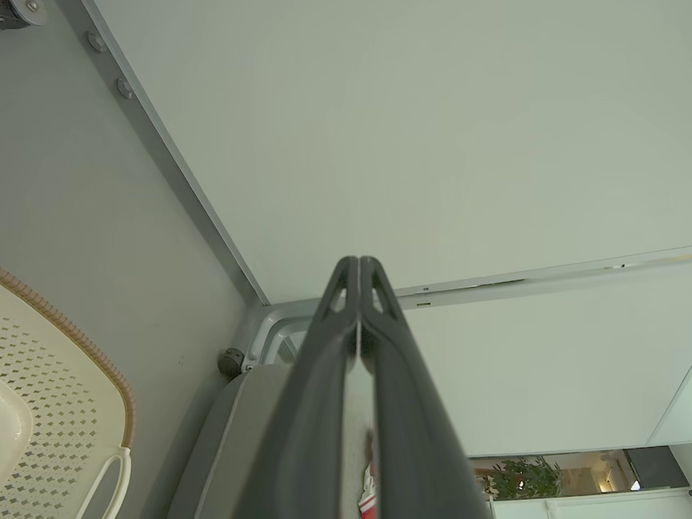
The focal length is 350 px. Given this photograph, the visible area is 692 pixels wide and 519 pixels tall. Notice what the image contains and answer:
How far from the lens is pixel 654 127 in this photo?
1.838ft

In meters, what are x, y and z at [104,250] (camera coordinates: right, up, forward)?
(-0.389, 0.014, 0.565)

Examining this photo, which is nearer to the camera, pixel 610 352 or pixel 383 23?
pixel 383 23

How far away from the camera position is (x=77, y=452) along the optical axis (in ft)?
1.261

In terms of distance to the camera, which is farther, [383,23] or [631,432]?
[631,432]

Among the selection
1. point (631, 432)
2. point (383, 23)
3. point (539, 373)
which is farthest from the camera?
point (631, 432)

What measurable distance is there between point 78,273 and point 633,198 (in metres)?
0.959

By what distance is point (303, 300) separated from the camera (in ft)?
3.003

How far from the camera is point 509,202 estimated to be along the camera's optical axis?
2.250 feet

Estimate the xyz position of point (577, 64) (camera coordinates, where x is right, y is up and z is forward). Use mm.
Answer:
(352, 297, 516)

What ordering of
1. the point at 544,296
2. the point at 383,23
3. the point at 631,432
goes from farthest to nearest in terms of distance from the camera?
1. the point at 631,432
2. the point at 544,296
3. the point at 383,23

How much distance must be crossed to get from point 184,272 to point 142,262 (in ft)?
0.368

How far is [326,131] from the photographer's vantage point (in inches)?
24.42

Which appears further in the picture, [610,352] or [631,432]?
[631,432]

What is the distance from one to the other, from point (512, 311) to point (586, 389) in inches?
16.93

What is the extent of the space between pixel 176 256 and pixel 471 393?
3.025 feet

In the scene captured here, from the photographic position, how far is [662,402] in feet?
3.398

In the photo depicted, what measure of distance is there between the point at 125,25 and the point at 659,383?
1499mm

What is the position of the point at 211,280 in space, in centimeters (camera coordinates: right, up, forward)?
(-31.2, -5.0, 82.8)

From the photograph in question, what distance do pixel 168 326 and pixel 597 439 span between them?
1.407 metres

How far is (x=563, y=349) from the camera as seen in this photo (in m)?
0.924

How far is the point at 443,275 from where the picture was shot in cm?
82.7

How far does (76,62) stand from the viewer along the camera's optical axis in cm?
55.6
